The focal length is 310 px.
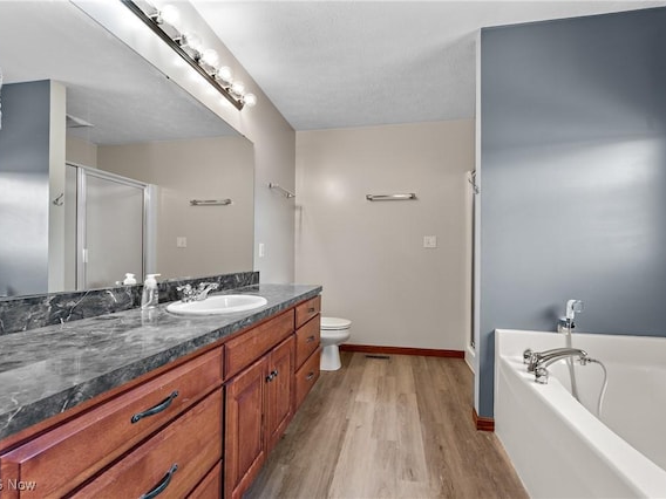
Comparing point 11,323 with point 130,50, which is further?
point 130,50

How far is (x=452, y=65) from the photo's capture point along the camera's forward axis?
2198mm

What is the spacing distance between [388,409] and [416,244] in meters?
1.65

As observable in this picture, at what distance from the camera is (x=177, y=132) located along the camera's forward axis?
5.61 feet

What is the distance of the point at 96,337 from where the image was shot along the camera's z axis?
94 centimetres

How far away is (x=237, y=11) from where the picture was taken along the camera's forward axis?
1.75 metres

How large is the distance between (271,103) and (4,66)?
2032mm

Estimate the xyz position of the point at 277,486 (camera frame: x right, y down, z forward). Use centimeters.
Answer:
(-25, 107, 141)

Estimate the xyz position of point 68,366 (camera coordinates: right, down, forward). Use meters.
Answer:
(-0.58, 0.26, 0.71)

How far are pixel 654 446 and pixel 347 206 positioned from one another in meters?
2.75

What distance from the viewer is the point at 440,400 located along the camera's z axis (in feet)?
7.25

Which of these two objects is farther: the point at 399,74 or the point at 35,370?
the point at 399,74

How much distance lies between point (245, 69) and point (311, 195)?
1389 millimetres

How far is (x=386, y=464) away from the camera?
154 centimetres

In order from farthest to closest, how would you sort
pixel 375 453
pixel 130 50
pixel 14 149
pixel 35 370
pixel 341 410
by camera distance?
pixel 341 410 → pixel 375 453 → pixel 130 50 → pixel 14 149 → pixel 35 370

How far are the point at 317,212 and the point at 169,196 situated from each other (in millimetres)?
1867

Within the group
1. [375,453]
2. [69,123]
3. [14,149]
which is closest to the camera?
[14,149]

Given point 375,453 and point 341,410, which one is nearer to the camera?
point 375,453

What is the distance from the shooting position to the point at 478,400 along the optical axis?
1.85 meters

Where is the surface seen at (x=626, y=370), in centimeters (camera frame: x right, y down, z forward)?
(157, 65, 158)

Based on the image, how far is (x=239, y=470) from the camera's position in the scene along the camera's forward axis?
118 cm

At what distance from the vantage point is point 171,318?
1.21 meters

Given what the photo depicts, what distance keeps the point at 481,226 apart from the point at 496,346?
2.33 feet
